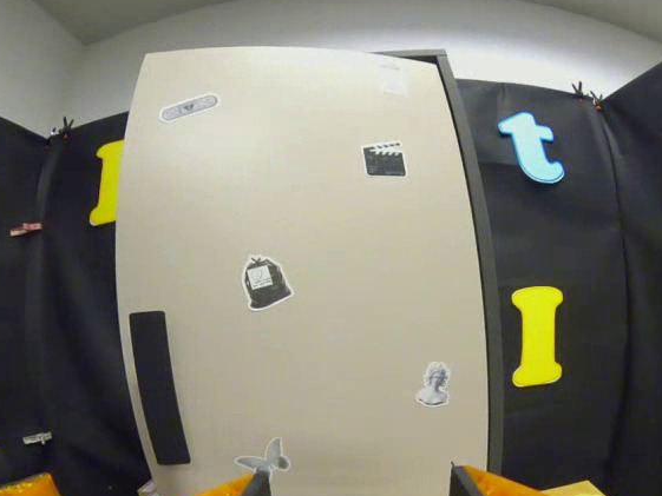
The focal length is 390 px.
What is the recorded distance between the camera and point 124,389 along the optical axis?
0.783 metres

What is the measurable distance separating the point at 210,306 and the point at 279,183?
126mm

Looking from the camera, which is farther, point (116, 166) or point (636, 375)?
point (116, 166)

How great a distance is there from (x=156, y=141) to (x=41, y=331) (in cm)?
84.2

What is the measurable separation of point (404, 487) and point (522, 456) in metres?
0.686

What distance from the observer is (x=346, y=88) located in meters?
0.349

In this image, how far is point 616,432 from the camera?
68.3 centimetres

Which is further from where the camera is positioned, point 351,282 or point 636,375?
point 636,375

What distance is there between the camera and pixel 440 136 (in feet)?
1.180

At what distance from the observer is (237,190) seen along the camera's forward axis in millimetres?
299

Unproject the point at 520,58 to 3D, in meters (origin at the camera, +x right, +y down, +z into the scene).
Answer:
(0.615, -0.764, 1.016)

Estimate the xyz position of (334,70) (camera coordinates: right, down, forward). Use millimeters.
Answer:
(1, -211, 352)

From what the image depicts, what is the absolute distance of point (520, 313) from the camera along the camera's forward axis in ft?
2.620

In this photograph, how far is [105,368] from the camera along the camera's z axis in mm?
788

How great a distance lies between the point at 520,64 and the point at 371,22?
0.541m

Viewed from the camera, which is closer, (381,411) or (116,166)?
(381,411)

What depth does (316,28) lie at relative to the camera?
1.152 metres

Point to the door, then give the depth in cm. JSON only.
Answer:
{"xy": [310, 343], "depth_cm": 28.8}
